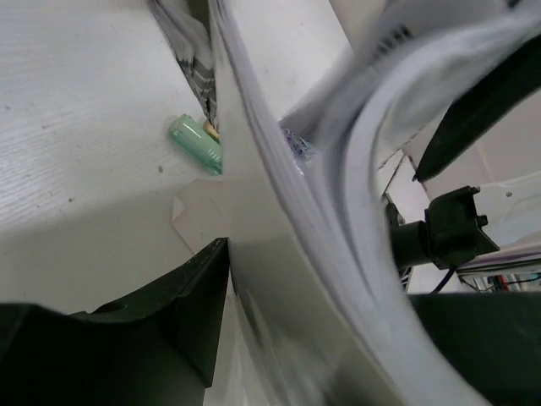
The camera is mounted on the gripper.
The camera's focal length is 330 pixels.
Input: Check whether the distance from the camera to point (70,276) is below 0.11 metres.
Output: nope
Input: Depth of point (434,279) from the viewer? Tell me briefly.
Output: Point (434,279) sits about 0.637 metres away.
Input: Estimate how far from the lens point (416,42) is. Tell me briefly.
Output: That's 0.093 metres.
